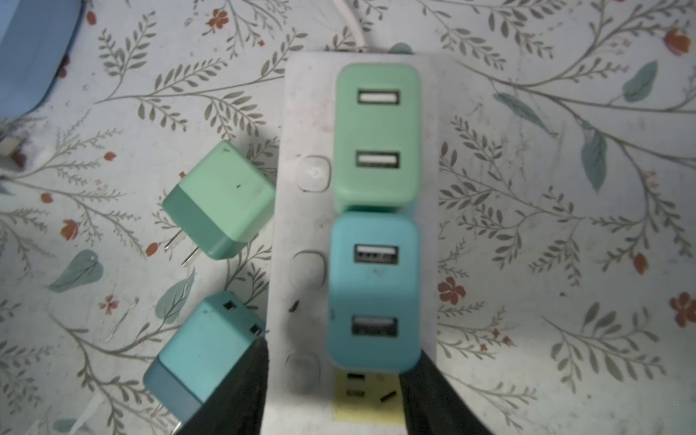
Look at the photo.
1. What's the overall length of the green plug seen at [376, 135] in centimetres? No need to be exact.
The longest visible dimension of the green plug seen at [376, 135] is 4cm.
2. For this image, determine the depth of the teal plug seen at [374, 290]. Give it in centimetres. No need to be exact.
In camera coordinates, the teal plug seen at [374, 290] has a depth of 7cm.
3. how wide is the green plug seen at [376, 135], more than 5cm?
No.
4. Where along the depth axis is the bench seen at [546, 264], counting from the camera in centimetres? No need to be exact.
The z-distance from the camera to the bench is 14cm.
5. Guess how far the white strip is from the lens. Give it in centimetres. No need to be exact.
The white strip sits 11cm from the camera.
